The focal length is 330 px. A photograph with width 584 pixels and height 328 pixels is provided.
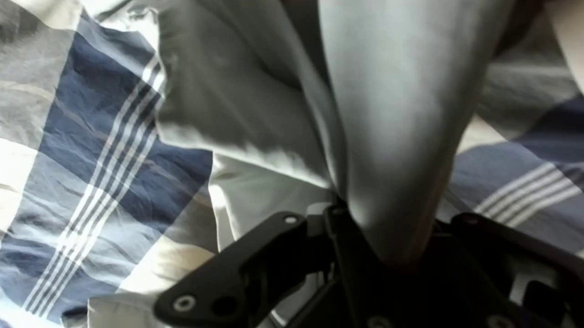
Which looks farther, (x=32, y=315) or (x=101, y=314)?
(x=32, y=315)

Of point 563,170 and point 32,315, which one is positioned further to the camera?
point 32,315

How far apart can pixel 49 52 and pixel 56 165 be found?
0.441 ft

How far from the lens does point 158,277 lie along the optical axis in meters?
0.436

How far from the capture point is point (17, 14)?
25.5 cm

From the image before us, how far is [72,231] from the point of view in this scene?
0.418 meters

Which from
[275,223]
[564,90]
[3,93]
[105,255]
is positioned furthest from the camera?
[105,255]

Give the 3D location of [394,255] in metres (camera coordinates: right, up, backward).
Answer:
(0.029, -0.026, -0.097)

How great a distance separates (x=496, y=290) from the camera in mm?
79

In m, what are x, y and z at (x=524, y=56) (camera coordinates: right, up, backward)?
(0.151, 0.071, -0.218)

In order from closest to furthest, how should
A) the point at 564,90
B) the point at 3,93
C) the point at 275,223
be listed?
the point at 275,223, the point at 564,90, the point at 3,93

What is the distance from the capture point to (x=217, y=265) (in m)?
0.097

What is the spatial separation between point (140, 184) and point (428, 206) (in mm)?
321

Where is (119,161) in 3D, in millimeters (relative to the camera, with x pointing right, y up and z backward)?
(-176, 4, -339)

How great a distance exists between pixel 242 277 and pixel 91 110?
286 mm

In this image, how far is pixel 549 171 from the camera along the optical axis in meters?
0.277

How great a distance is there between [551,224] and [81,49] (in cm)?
44.0

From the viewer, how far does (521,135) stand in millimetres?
258

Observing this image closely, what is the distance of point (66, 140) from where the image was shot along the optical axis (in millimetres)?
336

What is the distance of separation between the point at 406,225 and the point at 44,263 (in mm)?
544

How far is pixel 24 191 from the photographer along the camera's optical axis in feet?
1.279

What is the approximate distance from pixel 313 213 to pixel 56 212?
399 millimetres

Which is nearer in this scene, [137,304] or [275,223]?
[275,223]
